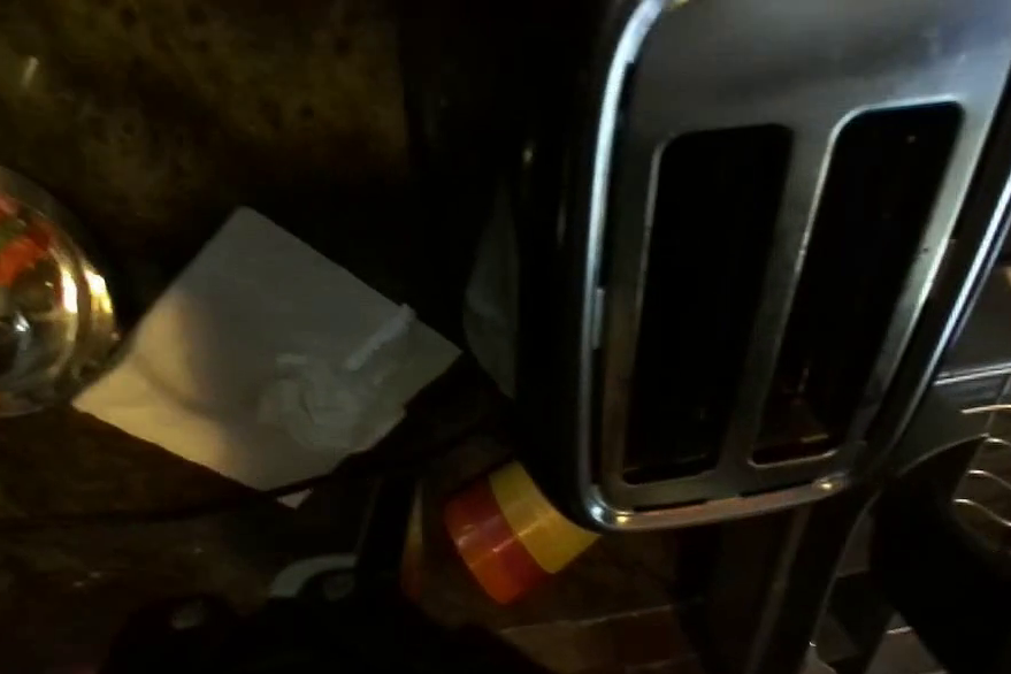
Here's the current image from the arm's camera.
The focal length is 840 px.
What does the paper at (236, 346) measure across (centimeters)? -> 14 centimeters
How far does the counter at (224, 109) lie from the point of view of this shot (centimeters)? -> 37 centimeters
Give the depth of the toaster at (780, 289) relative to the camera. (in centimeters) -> 26 centimeters
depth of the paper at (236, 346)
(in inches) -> 18 inches
